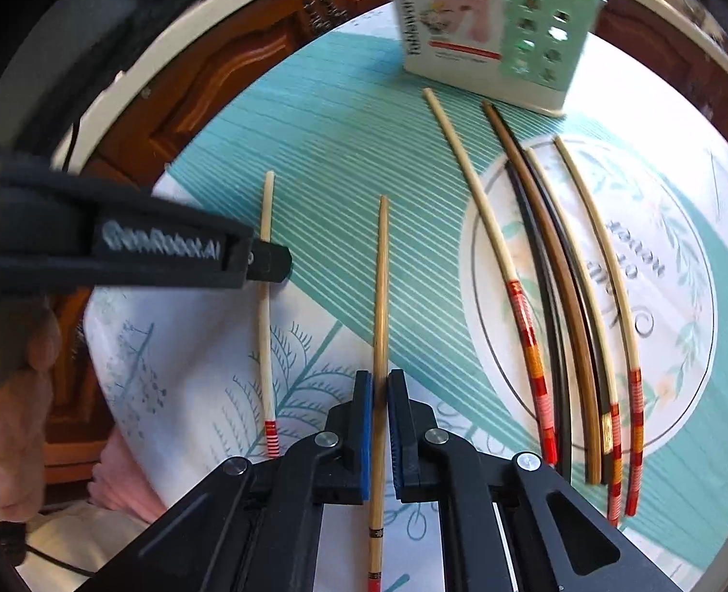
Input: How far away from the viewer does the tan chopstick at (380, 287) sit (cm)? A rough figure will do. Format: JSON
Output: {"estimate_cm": 14}
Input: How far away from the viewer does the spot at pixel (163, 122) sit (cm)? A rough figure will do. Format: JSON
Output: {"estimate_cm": 26}
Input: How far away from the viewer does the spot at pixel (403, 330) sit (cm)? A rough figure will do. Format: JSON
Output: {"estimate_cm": 13}
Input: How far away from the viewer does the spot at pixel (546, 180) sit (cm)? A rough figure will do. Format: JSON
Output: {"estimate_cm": 13}
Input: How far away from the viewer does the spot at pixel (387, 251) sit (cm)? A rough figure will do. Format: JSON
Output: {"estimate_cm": 14}
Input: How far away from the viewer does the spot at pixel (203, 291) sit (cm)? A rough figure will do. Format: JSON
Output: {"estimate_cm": 16}
